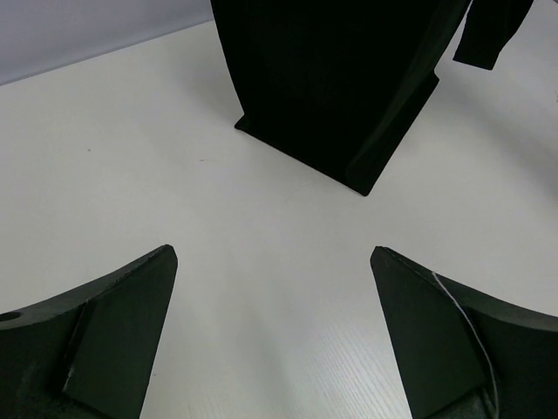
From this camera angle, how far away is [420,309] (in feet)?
0.332

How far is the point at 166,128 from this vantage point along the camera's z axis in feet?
1.592

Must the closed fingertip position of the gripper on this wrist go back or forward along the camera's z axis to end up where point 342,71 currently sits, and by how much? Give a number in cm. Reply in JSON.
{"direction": "forward", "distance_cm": 15.0}

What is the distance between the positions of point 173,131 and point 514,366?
0.486 m

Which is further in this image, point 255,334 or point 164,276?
point 255,334

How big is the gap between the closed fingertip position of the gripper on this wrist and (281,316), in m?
0.237

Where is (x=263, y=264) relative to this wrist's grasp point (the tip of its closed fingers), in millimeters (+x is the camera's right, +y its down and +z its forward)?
(-17, 40, 245)

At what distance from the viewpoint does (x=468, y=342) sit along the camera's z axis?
76 millimetres

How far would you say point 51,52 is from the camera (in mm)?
542

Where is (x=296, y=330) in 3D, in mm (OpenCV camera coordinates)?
(18, 125, 361)

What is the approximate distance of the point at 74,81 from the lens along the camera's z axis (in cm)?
52.8

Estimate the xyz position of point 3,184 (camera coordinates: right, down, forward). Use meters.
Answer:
(-0.365, -0.037, 0.444)

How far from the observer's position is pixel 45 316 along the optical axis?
2.90 inches

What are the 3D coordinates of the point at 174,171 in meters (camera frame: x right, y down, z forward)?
(-0.140, -0.055, 0.452)

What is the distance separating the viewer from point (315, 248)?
40.2 centimetres

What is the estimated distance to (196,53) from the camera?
55.6 centimetres

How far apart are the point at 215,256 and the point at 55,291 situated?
18.4 centimetres

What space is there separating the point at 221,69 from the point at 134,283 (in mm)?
502

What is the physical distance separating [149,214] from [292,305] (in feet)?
0.686

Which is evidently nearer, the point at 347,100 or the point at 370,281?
the point at 347,100

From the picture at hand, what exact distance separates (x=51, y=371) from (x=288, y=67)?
0.324 m

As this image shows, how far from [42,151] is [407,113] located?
1.694ft

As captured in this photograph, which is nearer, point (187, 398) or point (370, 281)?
point (187, 398)

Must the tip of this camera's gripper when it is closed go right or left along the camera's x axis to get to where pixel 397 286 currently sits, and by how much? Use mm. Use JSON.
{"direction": "right", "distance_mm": 44}

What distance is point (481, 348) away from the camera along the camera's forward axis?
71mm

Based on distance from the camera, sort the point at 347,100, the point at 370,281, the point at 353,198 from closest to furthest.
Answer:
the point at 347,100 < the point at 370,281 < the point at 353,198

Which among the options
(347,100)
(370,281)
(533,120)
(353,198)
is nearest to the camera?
(347,100)
